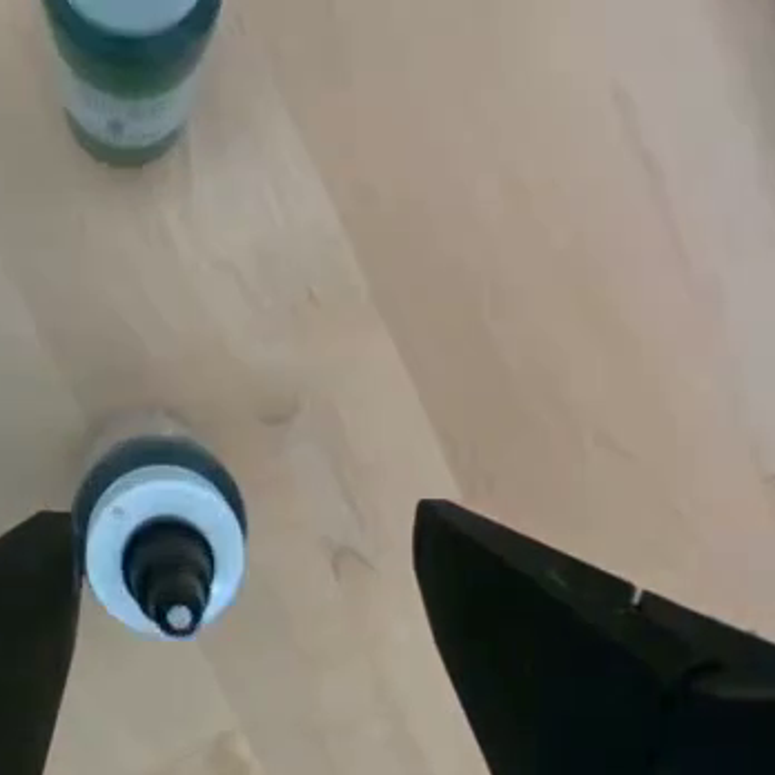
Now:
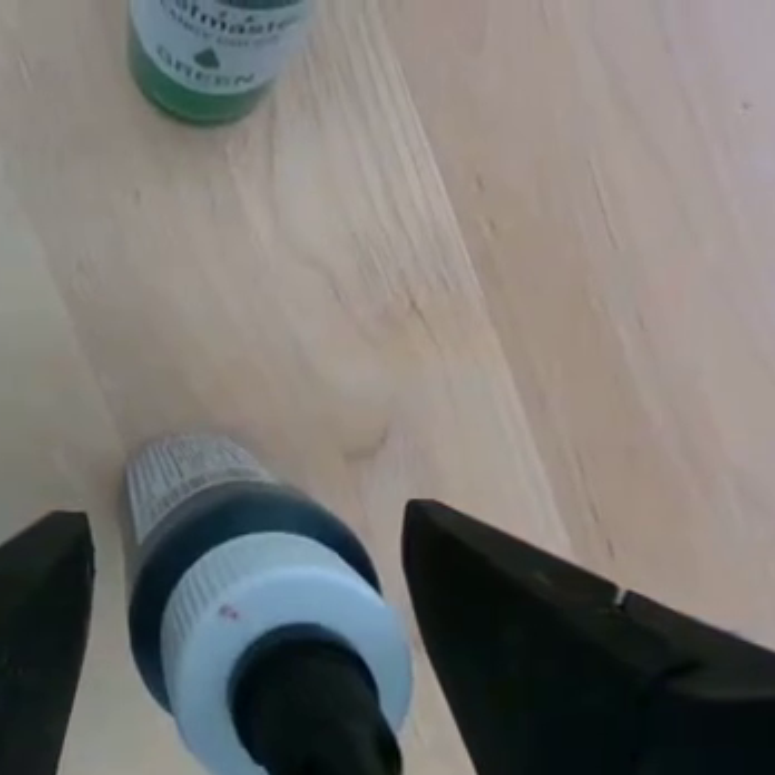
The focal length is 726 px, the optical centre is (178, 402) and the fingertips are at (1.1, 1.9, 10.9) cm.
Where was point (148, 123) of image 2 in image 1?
[88, 169]
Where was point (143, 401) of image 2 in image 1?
[98, 388]
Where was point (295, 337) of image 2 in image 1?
[216, 327]
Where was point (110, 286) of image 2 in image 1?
[66, 300]
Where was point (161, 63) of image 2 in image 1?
[88, 128]
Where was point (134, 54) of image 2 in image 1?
[70, 119]
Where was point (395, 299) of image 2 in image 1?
[295, 290]
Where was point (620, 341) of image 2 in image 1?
[484, 314]
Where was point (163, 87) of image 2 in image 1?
[93, 144]
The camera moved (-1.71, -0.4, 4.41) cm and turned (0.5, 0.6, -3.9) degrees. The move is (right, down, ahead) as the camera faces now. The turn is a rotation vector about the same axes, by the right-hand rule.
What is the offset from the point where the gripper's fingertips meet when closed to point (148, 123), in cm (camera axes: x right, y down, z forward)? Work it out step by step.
In image 1: (88, 169)
Lens distortion: small
With the camera's turn undone = (88, 169) rotated by (-0.5, -0.6, 3.9) degrees = (96, 170)
Shift in x = 96 - 148 = -52 px
Pixels from centre = 96 - 178 = -82 px
Depth = (focal length × move right - pixels from centre × move ahead) / shift = (726 × (-1.71) - (-82) × 4.41) / (-52) = (-1241.46 - (-361.62)) / (-52) = -879.84 / (-52) = 16.9 cm
Right of the camera = (x - centre x) × depth / focal length = (148 - 178) × 16.9 / 726 = -0.7 cm
Down from the camera = (y - centre y) × depth / focal length = (123 - 402) × 16.9 / 726 = -6.5 cm
Offset = (right, down, depth) - fingertips = (-0.7, -6.5, 16.9) - (1.1, 1.9, 10.9) = (-1.8, -8.4, 6.0) cm
Between the fingers? no
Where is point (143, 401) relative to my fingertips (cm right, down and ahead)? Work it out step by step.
In image 1: (98, 388)
Lens distortion: small
With the camera's turn undone = (98, 388) rotated by (-0.5, -0.6, 3.9) degrees = (91, 389)
Shift in x = 91 - 143 = -52 px
Pixels from centre = 91 - 178 = -87 px
Depth = (focal length × move right - pixels from centre × move ahead) / shift = (726 × (-1.71) - (-87) × 4.41) / (-52) = (-1241.46 - (-383.67)) / (-52) = -857.79 / (-52) = 16.5 cm
Right of the camera = (x - centre x) × depth / focal length = (143 - 178) × 16.5 / 726 = -0.8 cm
Down from the camera = (y - centre y) × depth / focal length = (401 - 402) × 16.5 / 726 = 0.0 cm
Offset = (right, down, depth) - fingertips = (-0.8, 0.0, 16.5) - (1.1, 1.9, 10.9) = (-1.9, -1.9, 5.6) cm
Between the fingers? no
